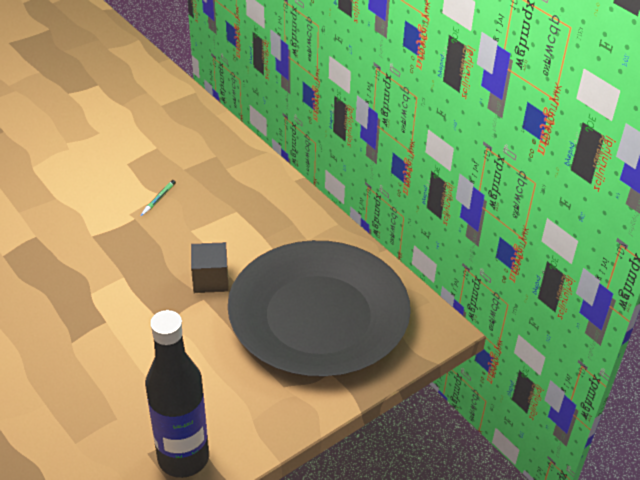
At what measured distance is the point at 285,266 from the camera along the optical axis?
4.415 ft

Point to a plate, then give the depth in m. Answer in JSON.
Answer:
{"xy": [318, 308], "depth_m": 1.302}

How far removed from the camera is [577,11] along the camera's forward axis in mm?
1381

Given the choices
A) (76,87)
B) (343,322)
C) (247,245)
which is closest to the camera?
(343,322)

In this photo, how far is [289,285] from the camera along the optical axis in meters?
1.331

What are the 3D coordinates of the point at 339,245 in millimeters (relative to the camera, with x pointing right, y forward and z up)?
(27, 1363, -8)

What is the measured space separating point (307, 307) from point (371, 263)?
111mm

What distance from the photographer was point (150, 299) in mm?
1313

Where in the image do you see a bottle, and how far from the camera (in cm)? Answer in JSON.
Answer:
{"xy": [176, 401], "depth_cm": 102.2}

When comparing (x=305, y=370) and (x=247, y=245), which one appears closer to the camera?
(x=305, y=370)

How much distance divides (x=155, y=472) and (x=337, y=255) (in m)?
0.397

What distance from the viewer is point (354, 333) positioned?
50.10 inches

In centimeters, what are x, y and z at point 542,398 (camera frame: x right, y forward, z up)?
(41.3, 184.1, -29.4)

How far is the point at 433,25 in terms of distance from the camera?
5.405 ft

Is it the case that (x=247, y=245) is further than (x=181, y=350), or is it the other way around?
(x=247, y=245)

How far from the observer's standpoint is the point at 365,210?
2080 millimetres

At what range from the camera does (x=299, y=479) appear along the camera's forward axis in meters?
1.987

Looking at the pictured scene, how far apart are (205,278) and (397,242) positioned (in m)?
0.789

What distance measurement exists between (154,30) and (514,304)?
1.813 meters
